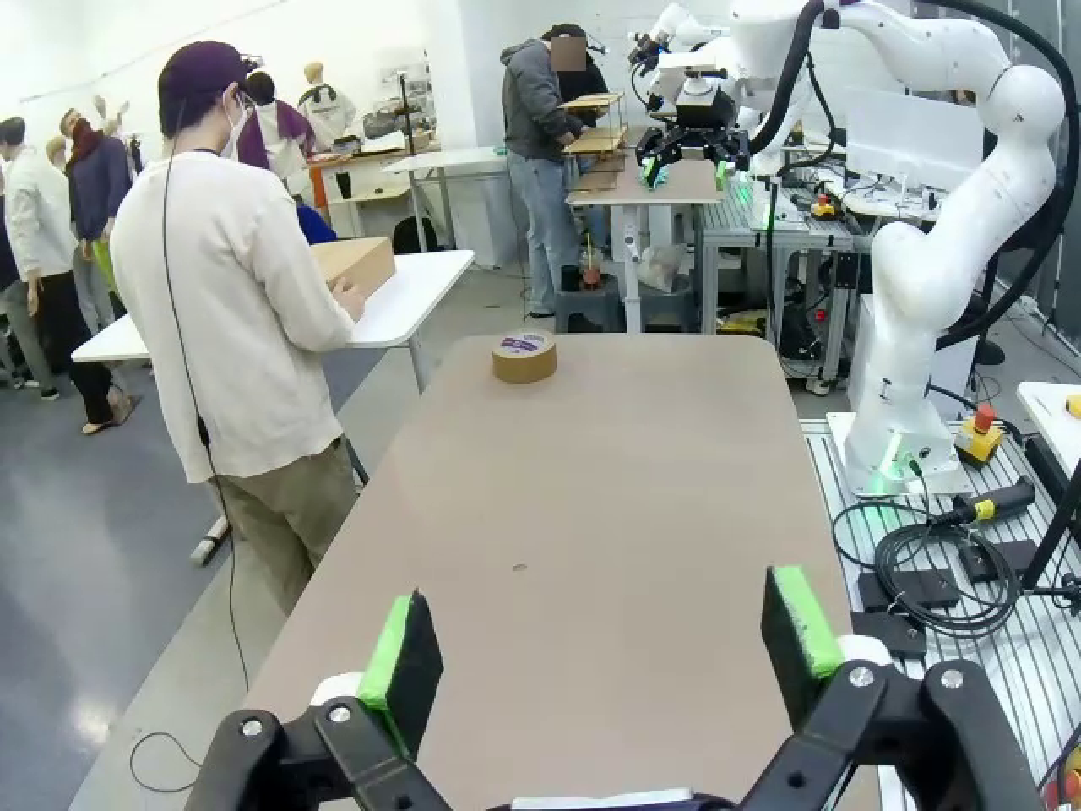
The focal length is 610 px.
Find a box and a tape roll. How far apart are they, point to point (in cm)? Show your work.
Box: pixel (362, 261), depth ≈ 136.0 cm
Tape roll: pixel (524, 359), depth ≈ 97.3 cm
Difference across the image ≈ 47.0 cm
Depth difference = 136.0 - 97.3 = 38.7 cm
Straight-line distance = √(difference across the image² + depth difference²) = √(47.0² + 38.7²) = 60.9 cm
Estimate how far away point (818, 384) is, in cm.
246.3
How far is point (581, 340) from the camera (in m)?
1.114
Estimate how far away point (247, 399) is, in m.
0.971
